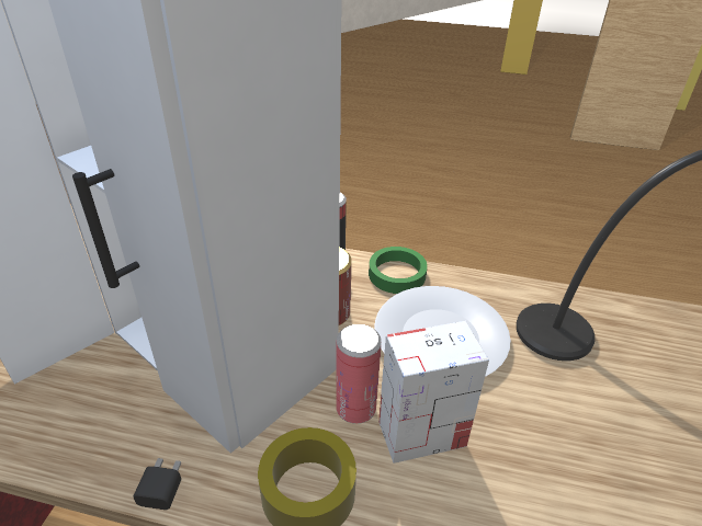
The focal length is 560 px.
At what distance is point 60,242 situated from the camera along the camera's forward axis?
709 mm

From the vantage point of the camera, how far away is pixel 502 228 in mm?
2354

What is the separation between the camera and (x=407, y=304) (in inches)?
34.89

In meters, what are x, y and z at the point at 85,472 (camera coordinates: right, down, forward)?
(-0.314, 0.248, 0.661)

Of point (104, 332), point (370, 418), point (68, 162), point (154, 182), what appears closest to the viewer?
point (154, 182)

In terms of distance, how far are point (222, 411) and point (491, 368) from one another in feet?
1.223

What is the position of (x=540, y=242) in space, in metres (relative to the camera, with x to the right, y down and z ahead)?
(0.770, -0.083, 2.280)

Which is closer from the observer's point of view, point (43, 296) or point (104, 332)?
point (43, 296)

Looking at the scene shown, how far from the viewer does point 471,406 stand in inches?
25.36

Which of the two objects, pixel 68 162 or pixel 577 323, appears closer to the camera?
pixel 68 162

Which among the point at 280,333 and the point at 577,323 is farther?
the point at 577,323

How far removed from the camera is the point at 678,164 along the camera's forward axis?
66.9 cm

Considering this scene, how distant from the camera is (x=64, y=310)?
758mm

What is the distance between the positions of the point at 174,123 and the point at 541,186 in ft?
8.027

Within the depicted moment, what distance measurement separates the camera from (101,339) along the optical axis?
2.704 feet

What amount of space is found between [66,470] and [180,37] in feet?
1.749

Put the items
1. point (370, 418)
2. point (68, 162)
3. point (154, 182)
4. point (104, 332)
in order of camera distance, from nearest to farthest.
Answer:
point (154, 182) → point (68, 162) → point (370, 418) → point (104, 332)

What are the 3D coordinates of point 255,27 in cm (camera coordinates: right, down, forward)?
(-7.4, -18.2, 43.4)

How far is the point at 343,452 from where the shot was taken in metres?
0.636

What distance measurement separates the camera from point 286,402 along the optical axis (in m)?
0.726

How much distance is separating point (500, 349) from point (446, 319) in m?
0.097

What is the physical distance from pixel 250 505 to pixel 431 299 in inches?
16.44

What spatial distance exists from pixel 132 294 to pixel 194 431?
0.239 metres
